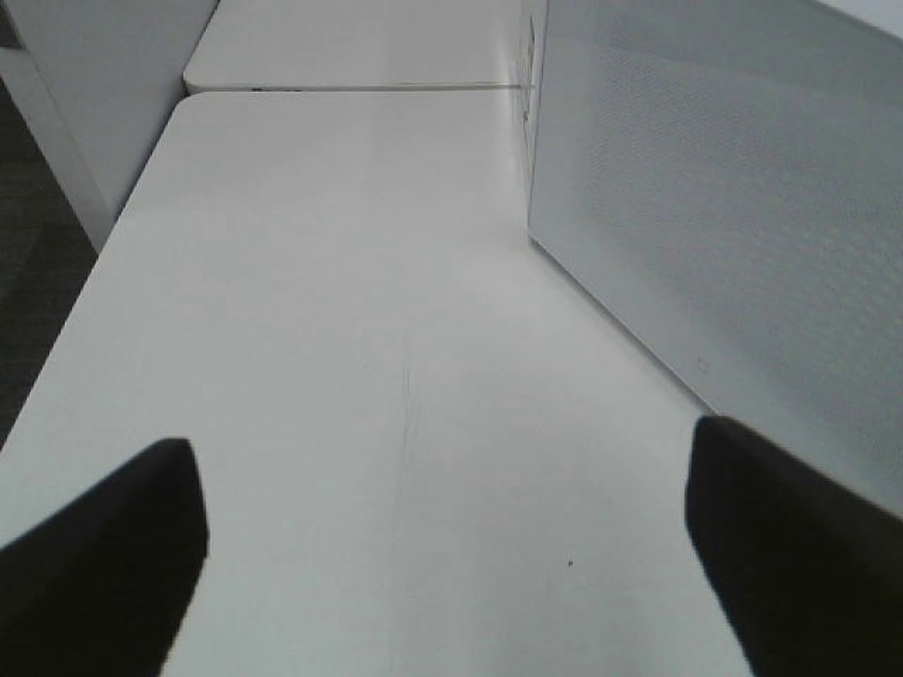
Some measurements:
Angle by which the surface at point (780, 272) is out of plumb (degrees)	2 degrees
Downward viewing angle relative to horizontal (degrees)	51 degrees
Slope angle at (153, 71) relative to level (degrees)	90 degrees
